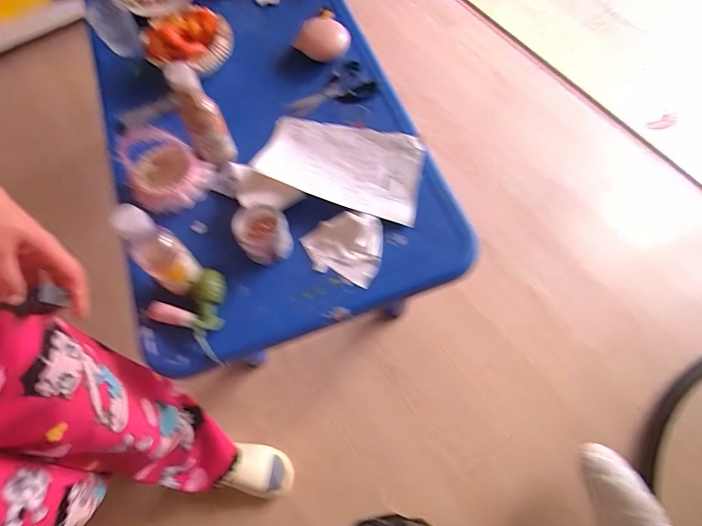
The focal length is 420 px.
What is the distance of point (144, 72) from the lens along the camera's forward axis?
2.754 feet

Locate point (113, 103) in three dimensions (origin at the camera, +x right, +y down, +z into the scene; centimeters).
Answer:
(-47.7, -32.1, 84.4)

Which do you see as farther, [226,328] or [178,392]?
[178,392]

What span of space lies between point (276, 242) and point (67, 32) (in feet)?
4.789

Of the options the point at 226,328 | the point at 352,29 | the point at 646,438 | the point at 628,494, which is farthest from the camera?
the point at 646,438

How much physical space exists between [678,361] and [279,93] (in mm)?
1256

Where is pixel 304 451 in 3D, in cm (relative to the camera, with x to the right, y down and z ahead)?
(-11.8, 47.2, 105.3)

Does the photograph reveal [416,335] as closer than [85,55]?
Yes

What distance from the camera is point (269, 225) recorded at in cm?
70.2

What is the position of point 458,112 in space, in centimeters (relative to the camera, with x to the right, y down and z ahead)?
(37.4, -52.3, 145.8)

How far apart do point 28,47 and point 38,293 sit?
1.652m

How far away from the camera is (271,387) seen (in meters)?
1.088

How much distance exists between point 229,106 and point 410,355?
73.7 cm

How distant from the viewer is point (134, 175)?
2.423 ft

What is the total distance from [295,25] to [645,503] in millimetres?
1186

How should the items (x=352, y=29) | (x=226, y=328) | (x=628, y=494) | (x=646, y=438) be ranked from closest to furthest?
(x=226, y=328), (x=628, y=494), (x=352, y=29), (x=646, y=438)

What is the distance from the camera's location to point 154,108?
2.742 ft

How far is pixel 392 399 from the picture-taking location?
3.559 feet

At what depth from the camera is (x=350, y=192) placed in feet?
2.450

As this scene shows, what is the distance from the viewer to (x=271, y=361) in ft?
3.604

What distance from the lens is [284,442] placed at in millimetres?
1059

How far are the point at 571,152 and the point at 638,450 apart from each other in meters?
0.923

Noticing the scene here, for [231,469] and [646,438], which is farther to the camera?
[646,438]
